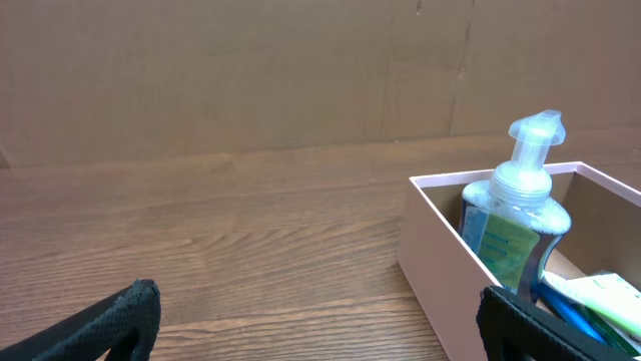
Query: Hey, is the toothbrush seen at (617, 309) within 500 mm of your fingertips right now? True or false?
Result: True
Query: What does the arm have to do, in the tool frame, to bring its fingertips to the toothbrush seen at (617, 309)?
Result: 239 mm right / 134 mm down / 118 mm forward
